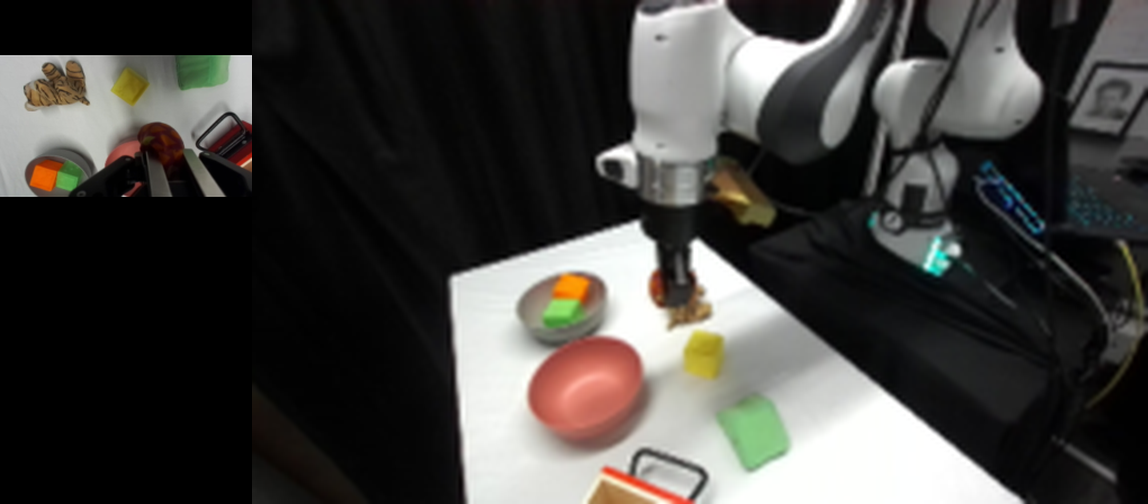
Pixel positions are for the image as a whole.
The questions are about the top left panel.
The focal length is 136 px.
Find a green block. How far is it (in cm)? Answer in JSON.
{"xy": [203, 70], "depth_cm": 25.1}
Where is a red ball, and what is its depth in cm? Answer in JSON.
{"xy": [161, 142], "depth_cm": 11.2}
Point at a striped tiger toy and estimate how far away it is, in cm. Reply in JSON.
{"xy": [56, 87], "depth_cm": 24.0}
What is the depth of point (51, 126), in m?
0.367
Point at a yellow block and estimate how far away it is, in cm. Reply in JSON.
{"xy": [131, 85], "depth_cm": 26.5}
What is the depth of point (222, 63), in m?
0.244
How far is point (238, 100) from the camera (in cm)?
30.5
